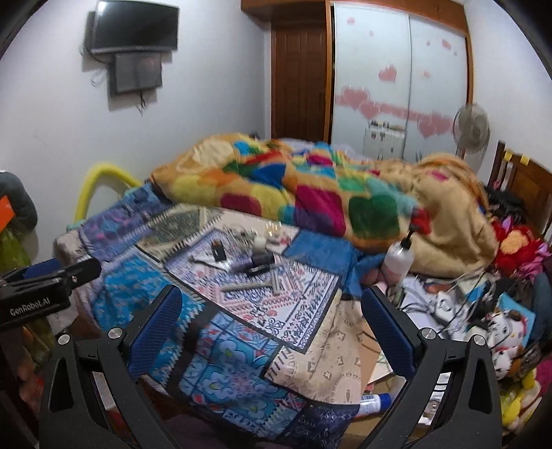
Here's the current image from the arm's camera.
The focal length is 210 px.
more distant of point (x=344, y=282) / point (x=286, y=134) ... point (x=286, y=134)
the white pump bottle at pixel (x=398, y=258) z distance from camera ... 0.415 metres
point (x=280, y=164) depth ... 0.693 metres
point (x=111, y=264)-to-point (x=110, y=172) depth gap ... 0.626 metres
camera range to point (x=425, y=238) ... 0.501 metres
